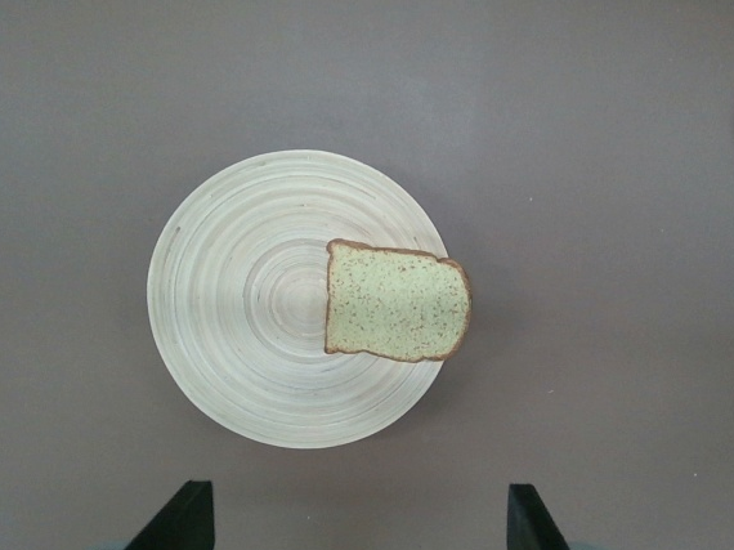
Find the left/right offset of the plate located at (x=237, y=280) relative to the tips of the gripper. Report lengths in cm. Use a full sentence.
The side offset from the fingertips to the plate located at (x=237, y=280) works out to 15.0cm to the left.
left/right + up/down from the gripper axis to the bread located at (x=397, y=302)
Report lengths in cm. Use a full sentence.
It's 1.3cm to the right and 3.6cm up in the gripper's frame.
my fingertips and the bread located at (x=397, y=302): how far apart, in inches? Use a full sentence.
The gap between the jaw tips and the bread located at (x=397, y=302) is about 12.9in.
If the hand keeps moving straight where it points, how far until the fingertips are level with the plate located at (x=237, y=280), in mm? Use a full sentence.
Along the gripper's pointing direction, the plate located at (x=237, y=280) lies ahead of the fingertips by 349mm.
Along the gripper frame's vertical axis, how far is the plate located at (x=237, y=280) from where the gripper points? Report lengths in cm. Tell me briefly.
It's 5.7cm up.
